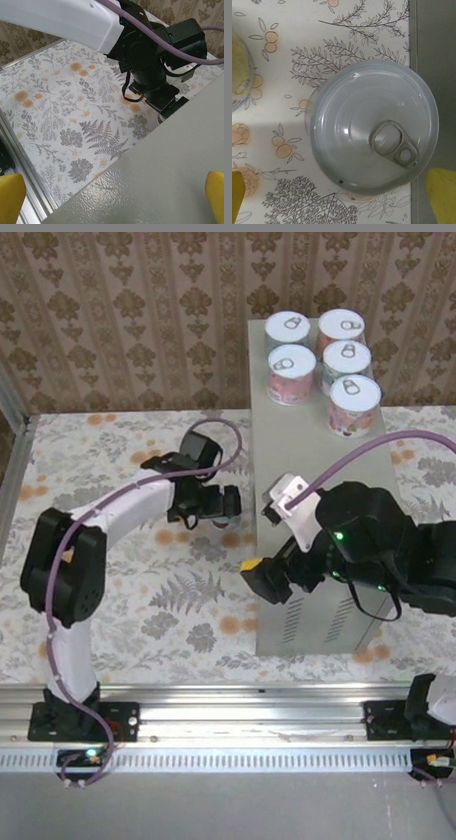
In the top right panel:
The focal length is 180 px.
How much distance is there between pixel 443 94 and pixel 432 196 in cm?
7.5

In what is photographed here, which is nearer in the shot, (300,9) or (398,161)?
(398,161)

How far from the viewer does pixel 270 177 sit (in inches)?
5.78

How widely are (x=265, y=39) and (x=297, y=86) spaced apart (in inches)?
1.72

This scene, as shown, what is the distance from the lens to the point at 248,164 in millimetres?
142

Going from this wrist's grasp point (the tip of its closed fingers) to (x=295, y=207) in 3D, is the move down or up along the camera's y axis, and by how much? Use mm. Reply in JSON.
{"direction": "down", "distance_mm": 49}

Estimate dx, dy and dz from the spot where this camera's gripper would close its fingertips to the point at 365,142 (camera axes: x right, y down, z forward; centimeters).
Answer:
(1.7, -1.8, 0.7)

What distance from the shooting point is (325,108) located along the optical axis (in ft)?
0.30

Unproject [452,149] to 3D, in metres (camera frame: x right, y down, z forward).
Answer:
(0.075, 0.026, 0.130)

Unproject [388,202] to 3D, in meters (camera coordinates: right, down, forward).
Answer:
(0.042, 0.086, 0.176)

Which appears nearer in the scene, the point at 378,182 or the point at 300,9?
the point at 378,182

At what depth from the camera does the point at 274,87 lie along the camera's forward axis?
0.14 m

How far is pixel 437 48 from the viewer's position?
138 millimetres

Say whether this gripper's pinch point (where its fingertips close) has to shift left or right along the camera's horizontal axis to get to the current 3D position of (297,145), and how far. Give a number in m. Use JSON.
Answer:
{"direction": "left", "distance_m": 0.035}

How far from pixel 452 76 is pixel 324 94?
0.09 m

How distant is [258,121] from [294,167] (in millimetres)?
50

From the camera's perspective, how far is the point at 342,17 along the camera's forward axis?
0.497 feet

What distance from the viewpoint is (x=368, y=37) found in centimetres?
15.9

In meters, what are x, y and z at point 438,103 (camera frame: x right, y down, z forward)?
(0.071, -0.006, 0.141)

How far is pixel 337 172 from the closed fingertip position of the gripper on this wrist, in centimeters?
0.5

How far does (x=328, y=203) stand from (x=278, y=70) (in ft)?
0.41

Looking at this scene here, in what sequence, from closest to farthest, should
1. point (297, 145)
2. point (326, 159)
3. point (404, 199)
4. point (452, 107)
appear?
point (326, 159) → point (452, 107) → point (297, 145) → point (404, 199)

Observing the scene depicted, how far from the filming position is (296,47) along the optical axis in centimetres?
14.4

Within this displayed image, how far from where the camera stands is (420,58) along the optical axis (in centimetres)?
15.7

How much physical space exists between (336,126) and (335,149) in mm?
12

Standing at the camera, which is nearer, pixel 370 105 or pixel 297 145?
pixel 370 105

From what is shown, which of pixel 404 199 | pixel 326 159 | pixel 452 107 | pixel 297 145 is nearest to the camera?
pixel 326 159
